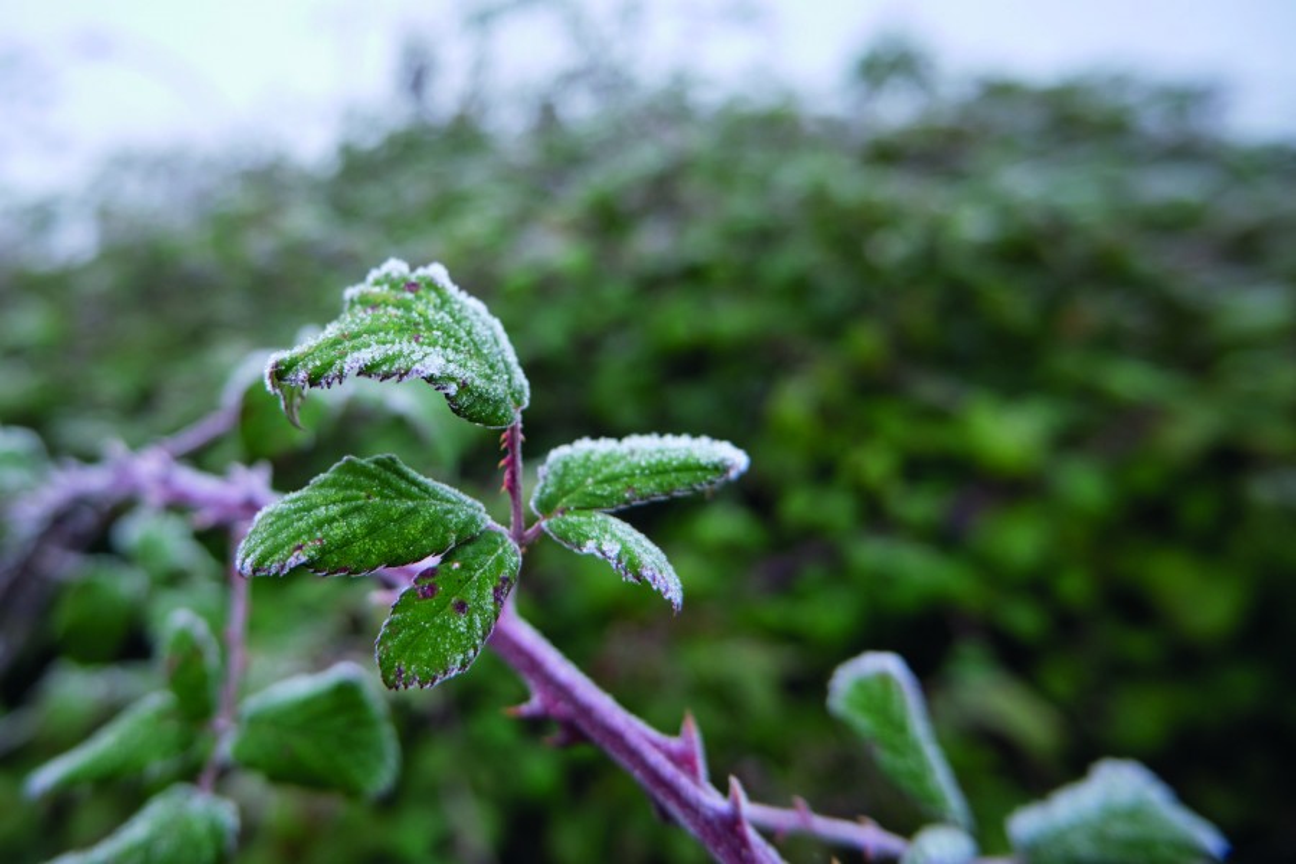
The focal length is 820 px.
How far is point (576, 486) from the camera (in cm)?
12.8
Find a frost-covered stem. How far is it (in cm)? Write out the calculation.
Position in the image: (231, 664)
Opposite edges: (208, 791), (245, 526)
Apparent size = √((245 - 208)² + (791 - 526)²) = 268 px
Actual size ≈ 6.0 cm
Depth = focal length · actual size / apparent size = 820 · 6.0 / 268 = 18.4 cm
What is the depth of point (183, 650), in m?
0.178
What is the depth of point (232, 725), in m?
0.182
